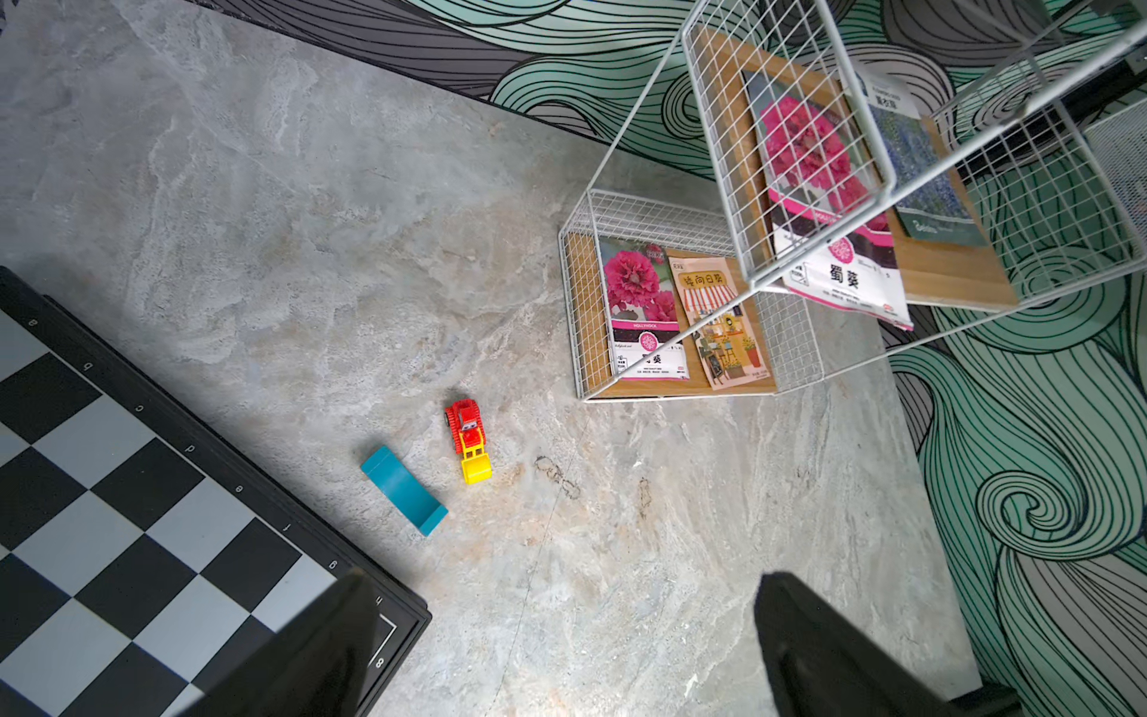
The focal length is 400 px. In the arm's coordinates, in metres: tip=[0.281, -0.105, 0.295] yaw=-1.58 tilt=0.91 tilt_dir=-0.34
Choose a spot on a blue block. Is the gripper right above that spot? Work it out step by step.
Blue block: pixel (404, 490)
Spot straight below the gripper: (436, 549)
Gap right in the picture ~ -0.032 m
Gap up in the picture ~ 0.045 m
Picture right, in the arm's axes = (cos(yaw), sin(yaw)) = (cos(-1.58), sin(-1.58)) = (-0.009, -1.000)
Picture up, in the arm's axes = (-sin(yaw), cos(yaw)) = (1.000, -0.009)
Move = gap right * picture right + gap up * picture up = -0.032 * (-0.009, -1.000) + 0.045 * (1.000, -0.009) = (0.045, 0.032) m
Goal = tip + move = (0.281, -0.105) + (0.045, 0.032) = (0.326, -0.073) m
Distance to move = sqrt(0.045**2 + 0.032**2) = 0.055 m
Lined up (within 0.02 m)? 0.055 >= 0.02, so no
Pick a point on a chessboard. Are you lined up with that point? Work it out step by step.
Chessboard: pixel (124, 527)
Spot straight below the gripper: (436, 549)
Gap right in the picture ~ -0.193 m
Gap up in the picture ~ 0.016 m
Picture right, in the arm's axes = (cos(yaw), sin(yaw)) = (cos(-1.58), sin(-1.58)) = (-0.009, -1.000)
Picture up, in the arm's axes = (-sin(yaw), cos(yaw)) = (1.000, -0.009)
Move = gap right * picture right + gap up * picture up = -0.193 * (-0.009, -1.000) + 0.016 * (1.000, -0.009) = (0.018, 0.193) m
Goal = tip + move = (0.281, -0.105) + (0.018, 0.193) = (0.299, 0.088) m
Distance to move = sqrt(0.018**2 + 0.193**2) = 0.194 m
Lined up (within 0.02 m)? 0.194 >= 0.02, so no
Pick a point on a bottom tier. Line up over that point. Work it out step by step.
Bottom tier: pixel (646, 311)
Spot straight below the gripper: (436, 549)
Gap right in the picture ~ 0.226 m
Gap up in the picture ~ 0.254 m
Picture right, in the arm's axes = (cos(yaw), sin(yaw)) = (cos(-1.58), sin(-1.58)) = (-0.009, -1.000)
Picture up, in the arm's axes = (-sin(yaw), cos(yaw)) = (1.000, -0.009)
Move = gap right * picture right + gap up * picture up = 0.226 * (-0.009, -1.000) + 0.254 * (1.000, -0.009) = (0.252, -0.228) m
Goal = tip + move = (0.281, -0.105) + (0.252, -0.228) = (0.533, -0.333) m
Distance to move = sqrt(0.252**2 + (-0.228)**2) = 0.340 m
Lined up to begin with (within 0.02 m)? 0.340 >= 0.02, so no
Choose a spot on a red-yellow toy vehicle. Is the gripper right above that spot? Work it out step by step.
Red-yellow toy vehicle: pixel (468, 441)
Spot straight below the gripper: (436, 549)
Gap right in the picture ~ 0.016 m
Gap up in the picture ~ 0.085 m
Picture right, in the arm's axes = (cos(yaw), sin(yaw)) = (cos(-1.58), sin(-1.58)) = (-0.009, -1.000)
Picture up, in the arm's axes = (-sin(yaw), cos(yaw)) = (1.000, -0.009)
Move = gap right * picture right + gap up * picture up = 0.016 * (-0.009, -1.000) + 0.085 * (1.000, -0.009) = (0.085, -0.017) m
Goal = tip + move = (0.281, -0.105) + (0.085, -0.017) = (0.366, -0.122) m
Distance to move = sqrt(0.085**2 + (-0.017)**2) = 0.087 m
Lined up (within 0.02 m)? 0.087 >= 0.02, so no
